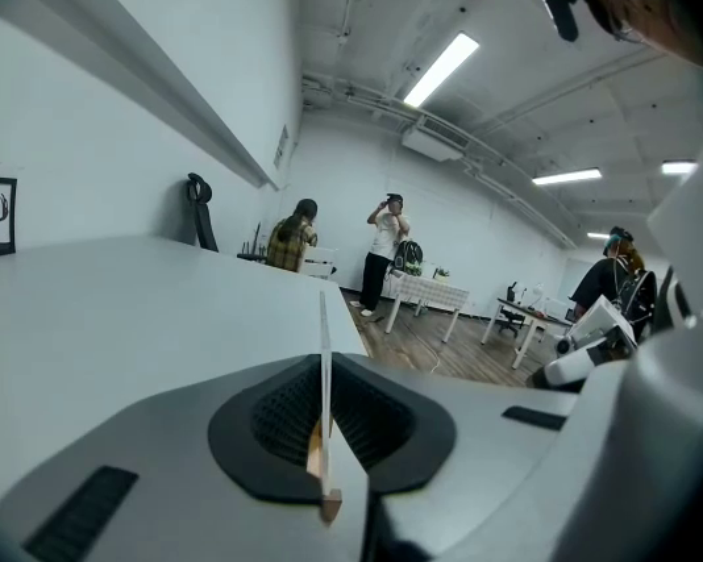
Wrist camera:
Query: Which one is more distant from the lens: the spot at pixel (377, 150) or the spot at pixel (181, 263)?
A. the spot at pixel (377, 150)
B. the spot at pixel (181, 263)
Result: A
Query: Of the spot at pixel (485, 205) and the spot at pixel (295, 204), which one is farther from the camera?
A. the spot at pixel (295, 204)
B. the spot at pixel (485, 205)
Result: B
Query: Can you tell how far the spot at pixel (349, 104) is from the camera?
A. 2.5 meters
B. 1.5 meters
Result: A
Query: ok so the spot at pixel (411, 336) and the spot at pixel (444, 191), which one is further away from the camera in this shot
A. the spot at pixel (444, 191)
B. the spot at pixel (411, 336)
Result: A
